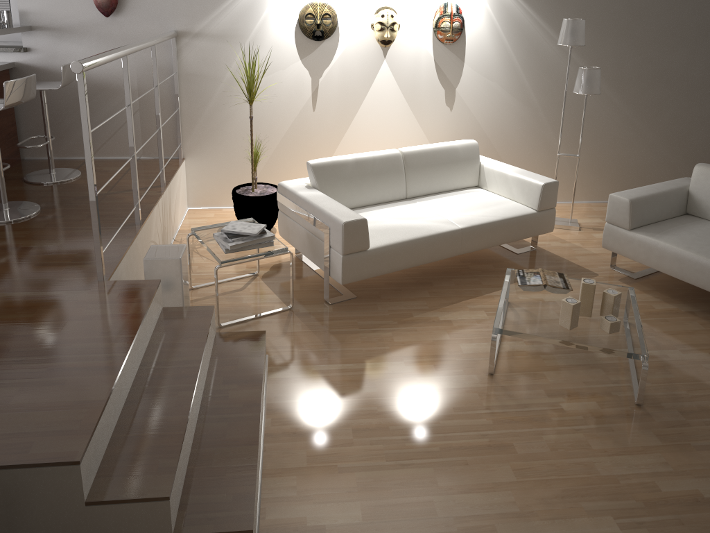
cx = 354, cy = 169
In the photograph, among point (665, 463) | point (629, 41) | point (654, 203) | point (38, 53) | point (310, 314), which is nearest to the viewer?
point (665, 463)

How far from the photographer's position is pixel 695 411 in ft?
9.10

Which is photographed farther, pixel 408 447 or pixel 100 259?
pixel 100 259

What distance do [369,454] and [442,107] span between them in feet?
10.8

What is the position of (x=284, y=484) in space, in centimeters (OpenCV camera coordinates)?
(-27, 120, 232)

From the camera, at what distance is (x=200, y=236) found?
3.61 m

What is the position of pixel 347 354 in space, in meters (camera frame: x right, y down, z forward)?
(-0.04, 0.96, 3.16)

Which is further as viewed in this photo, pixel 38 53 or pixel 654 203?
pixel 38 53

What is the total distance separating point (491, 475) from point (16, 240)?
273cm

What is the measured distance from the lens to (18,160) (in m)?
4.85

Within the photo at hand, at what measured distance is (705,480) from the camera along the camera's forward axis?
2376 millimetres

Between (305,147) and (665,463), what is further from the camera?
(305,147)

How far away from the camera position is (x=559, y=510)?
7.29 feet

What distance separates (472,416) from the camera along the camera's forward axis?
2.71m

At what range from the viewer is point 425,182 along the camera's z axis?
4.44 m

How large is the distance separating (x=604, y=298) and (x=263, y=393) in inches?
68.7

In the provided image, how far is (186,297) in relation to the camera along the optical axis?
3.27 m

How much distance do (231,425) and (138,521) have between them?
557 millimetres

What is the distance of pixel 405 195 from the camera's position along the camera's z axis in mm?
4368

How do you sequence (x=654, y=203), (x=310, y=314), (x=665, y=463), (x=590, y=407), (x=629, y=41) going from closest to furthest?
(x=665, y=463), (x=590, y=407), (x=310, y=314), (x=654, y=203), (x=629, y=41)

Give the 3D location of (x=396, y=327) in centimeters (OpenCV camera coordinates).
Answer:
(23, 89, 343)

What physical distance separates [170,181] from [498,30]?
292cm

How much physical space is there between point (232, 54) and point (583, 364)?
3417 mm
